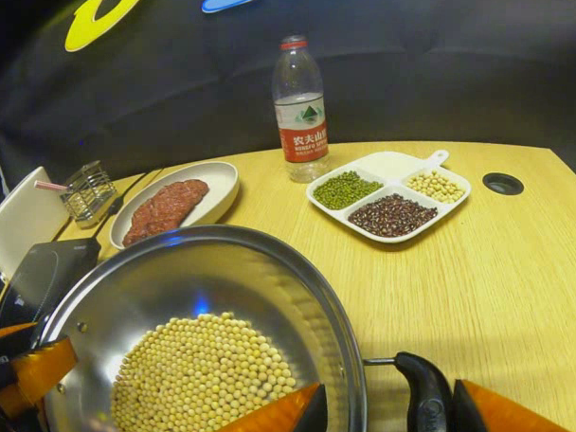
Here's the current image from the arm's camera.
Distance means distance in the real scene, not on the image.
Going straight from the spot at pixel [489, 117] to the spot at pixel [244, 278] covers 41.5 cm.
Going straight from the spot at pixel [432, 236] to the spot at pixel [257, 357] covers 18.4 cm.
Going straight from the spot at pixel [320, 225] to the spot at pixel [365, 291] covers 10.4 cm.
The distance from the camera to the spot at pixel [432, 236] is 24.3 cm.
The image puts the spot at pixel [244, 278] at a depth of 21.4 cm.
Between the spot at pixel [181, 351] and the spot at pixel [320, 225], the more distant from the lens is the spot at pixel [320, 225].
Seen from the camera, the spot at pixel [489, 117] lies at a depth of 36.1 cm.
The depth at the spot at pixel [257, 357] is 18.8 cm.
